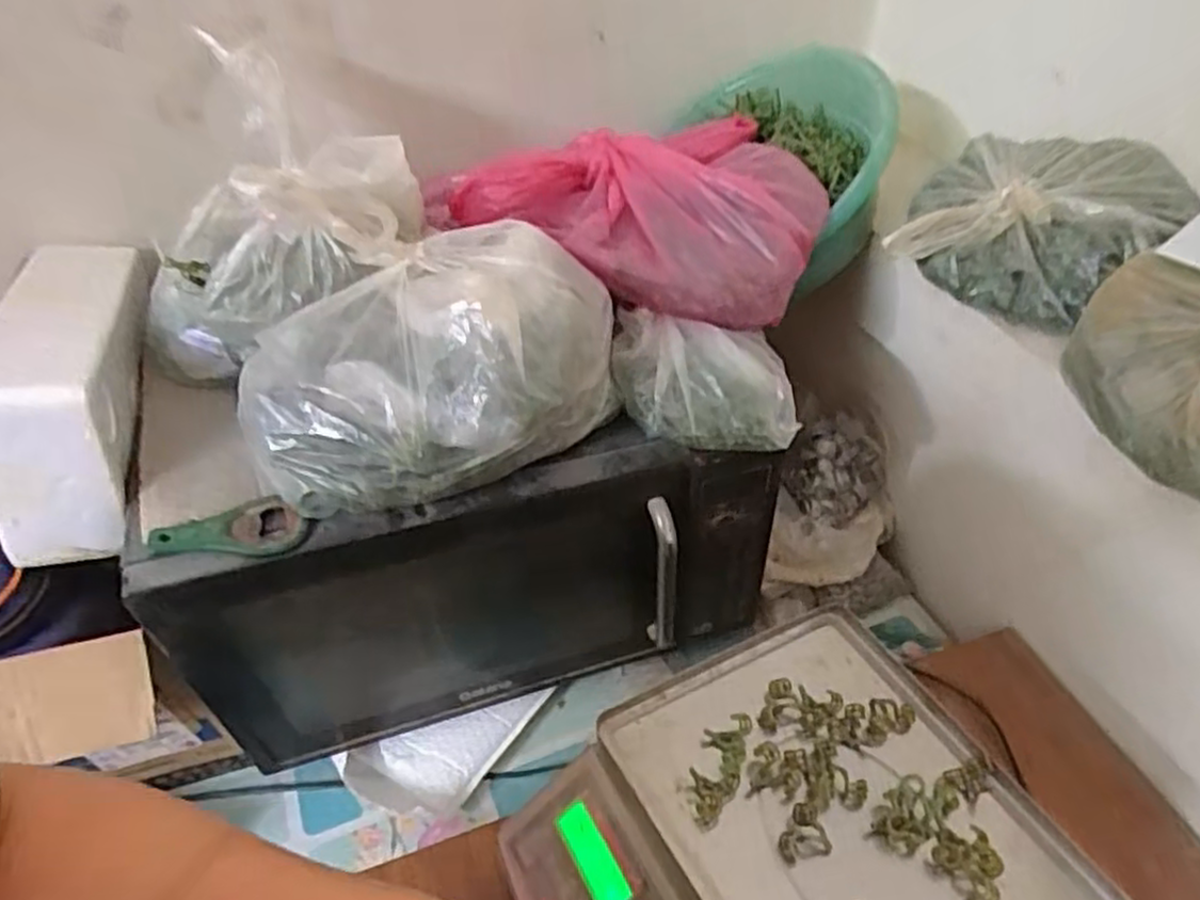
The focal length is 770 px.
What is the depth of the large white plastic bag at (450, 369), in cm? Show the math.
Edges: (250, 451), (610, 296)
Actual size ~ 25.2 cm
Size in pixels = sqrt((610 - 250)**2 + (451 - 296)**2) = 392 px
Depth = focal length * actual size / size in pixels = 770 * 25.2 / 392 = 49.5 cm
